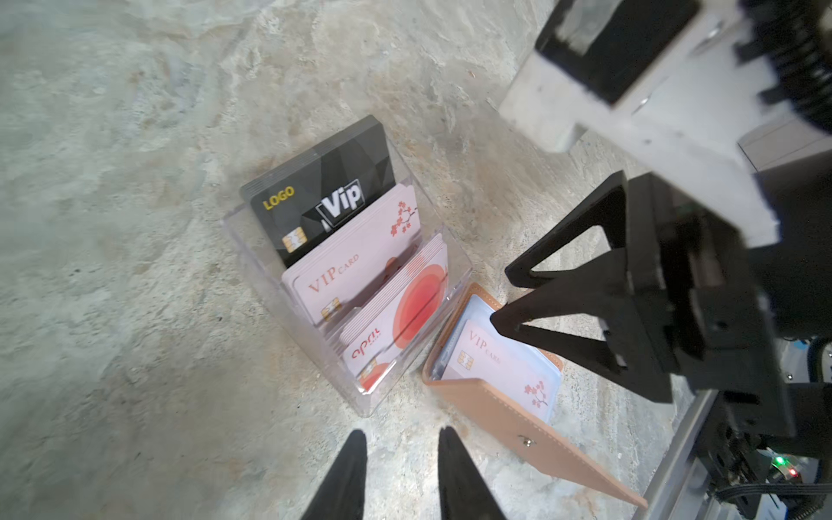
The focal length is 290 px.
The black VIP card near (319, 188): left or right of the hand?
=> Left.
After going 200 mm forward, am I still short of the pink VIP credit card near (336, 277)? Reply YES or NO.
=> NO.
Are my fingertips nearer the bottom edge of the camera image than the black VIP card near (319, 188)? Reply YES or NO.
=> YES.
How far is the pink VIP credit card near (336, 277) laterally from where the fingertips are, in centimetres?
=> 3.4 cm left.
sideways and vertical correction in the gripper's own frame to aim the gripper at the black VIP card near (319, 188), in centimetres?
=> 4.2 cm left and 5.8 cm up.
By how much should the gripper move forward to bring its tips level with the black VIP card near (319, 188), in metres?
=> 0.085 m.
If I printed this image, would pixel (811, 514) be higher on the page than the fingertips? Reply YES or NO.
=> NO.
